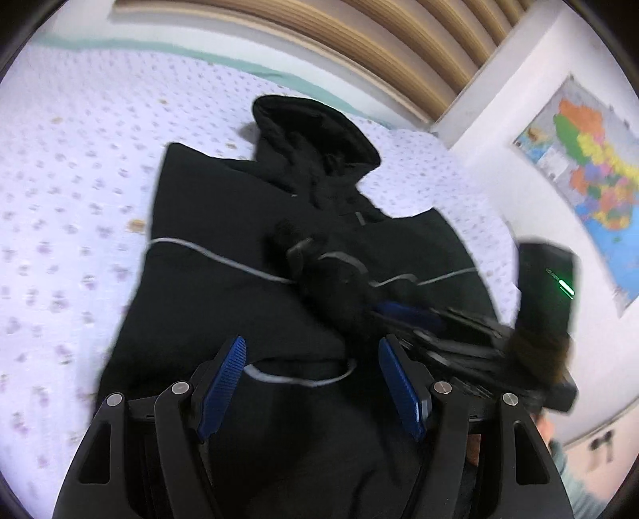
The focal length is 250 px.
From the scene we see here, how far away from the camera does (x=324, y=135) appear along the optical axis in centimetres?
41.3

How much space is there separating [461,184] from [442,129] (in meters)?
0.38

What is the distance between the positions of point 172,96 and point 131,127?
0.16 metres

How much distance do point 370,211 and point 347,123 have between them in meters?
0.18

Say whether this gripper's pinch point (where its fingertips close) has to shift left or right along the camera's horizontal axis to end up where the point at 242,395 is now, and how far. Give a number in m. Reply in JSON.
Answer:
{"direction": "left", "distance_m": 0.050}

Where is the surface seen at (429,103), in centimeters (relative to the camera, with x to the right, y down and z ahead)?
(50.2, -74.8, 82.6)

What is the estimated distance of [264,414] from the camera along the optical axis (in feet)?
0.47

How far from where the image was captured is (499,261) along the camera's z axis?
1.906 ft

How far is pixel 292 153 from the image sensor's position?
34.4 cm

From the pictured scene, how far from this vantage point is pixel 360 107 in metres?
0.83

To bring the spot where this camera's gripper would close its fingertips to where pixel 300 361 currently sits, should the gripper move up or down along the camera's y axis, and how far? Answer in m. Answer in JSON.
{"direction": "down", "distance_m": 0.036}

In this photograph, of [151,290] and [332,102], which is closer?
[151,290]

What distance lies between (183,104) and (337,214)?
1.253ft

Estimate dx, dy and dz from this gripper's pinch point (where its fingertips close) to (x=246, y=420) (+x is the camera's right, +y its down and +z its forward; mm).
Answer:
(-46, 64, 4)

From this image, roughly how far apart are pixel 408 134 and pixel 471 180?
0.980 feet

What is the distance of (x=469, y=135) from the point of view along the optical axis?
2.673 ft

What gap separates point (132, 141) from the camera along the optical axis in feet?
0.79

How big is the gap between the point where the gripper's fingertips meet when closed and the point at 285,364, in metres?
0.06

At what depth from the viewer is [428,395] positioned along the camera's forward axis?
67 mm

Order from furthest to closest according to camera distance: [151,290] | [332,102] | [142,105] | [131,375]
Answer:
[332,102], [142,105], [151,290], [131,375]

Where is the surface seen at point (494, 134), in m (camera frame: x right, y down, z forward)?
(0.842, -0.649, 0.801)

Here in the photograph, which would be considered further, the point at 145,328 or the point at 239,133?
the point at 239,133

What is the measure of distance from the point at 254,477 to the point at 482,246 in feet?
2.48

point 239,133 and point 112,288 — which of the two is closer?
point 112,288

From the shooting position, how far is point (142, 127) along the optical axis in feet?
0.86

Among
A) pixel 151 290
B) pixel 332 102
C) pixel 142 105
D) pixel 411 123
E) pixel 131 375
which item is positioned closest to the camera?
pixel 131 375

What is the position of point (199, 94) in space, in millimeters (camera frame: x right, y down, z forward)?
(-262, -395, 395)
